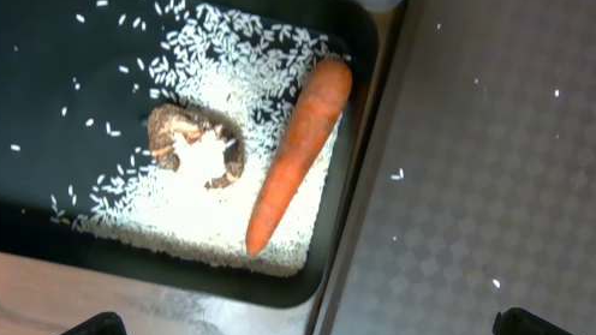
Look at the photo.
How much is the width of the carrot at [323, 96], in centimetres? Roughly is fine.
2 centimetres.
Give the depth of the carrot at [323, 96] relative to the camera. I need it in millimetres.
232 millimetres.
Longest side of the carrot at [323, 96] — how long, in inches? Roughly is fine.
5 inches.
